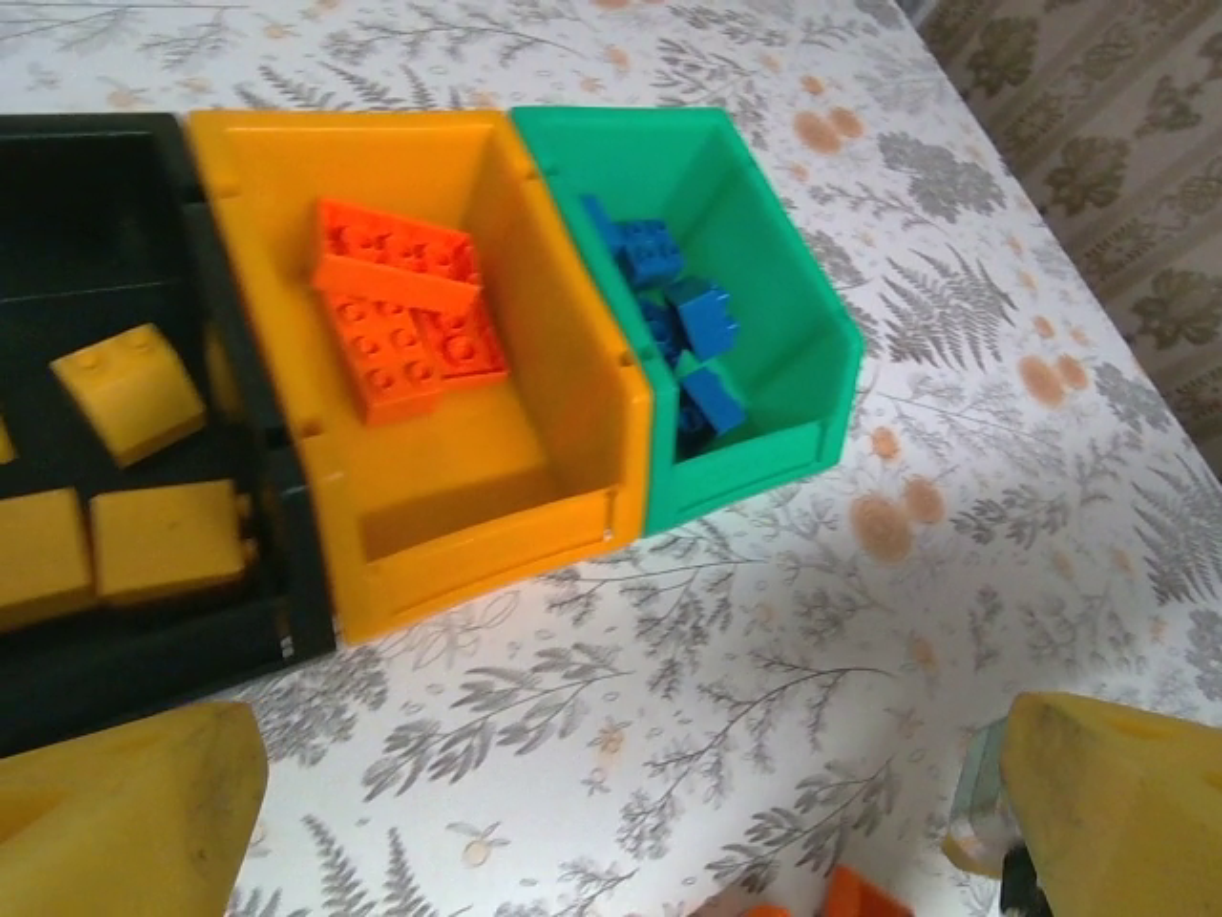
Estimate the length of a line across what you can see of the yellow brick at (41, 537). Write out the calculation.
Actual span ≈ 3.7 cm
Edge pixels: (38, 493), (47, 617)
Span in the image = √((47 - 38)² + (617 - 493)²) = 124 px
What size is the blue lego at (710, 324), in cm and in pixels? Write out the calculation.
Actual span ≈ 4.0 cm
Edge pixels: (686, 277), (725, 352)
Span in the image = √((725 - 686)² + (352 - 277)²) = 85 px
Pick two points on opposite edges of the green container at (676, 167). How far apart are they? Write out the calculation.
Actual span ≈ 18.3 cm
Edge pixels: (649, 109), (771, 488)
Span in the image = √((771 - 649)² + (488 - 109)²) = 398 px
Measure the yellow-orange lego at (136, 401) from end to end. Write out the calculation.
Actual span ≈ 4.0 cm
Edge pixels: (104, 341), (160, 447)
Span in the image = √((160 - 104)² + (447 - 341)²) = 120 px
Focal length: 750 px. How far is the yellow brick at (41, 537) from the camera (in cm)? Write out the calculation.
Distance = focal length · actual span / span in the image = 750 · 3.7 / 124 = 22.4 cm
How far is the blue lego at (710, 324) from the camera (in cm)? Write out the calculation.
Distance = focal length · actual span / span in the image = 750 · 4.0 / 85 = 35.3 cm
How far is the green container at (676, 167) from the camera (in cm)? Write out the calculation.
Distance = focal length · actual span / span in the image = 750 · 18.3 / 398 = 34.5 cm
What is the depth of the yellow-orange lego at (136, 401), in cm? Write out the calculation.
Distance = focal length · actual span / span in the image = 750 · 4.0 / 120 = 25.0 cm
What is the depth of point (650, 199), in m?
0.392
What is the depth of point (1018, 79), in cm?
67.5
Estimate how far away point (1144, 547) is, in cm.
48.5
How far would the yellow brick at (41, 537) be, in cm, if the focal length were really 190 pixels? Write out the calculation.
Distance = focal length · actual span / span in the image = 190 · 3.7 / 124 = 5.7 cm
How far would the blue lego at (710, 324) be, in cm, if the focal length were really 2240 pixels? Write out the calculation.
Distance = focal length · actual span / span in the image = 2240 · 4.0 / 85 = 105.4 cm
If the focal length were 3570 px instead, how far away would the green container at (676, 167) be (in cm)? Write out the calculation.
Distance = focal length · actual span / span in the image = 3570 · 18.3 / 398 = 164.1 cm
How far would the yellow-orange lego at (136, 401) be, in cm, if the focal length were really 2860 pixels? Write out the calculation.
Distance = focal length · actual span / span in the image = 2860 · 4.0 / 120 = 95.3 cm
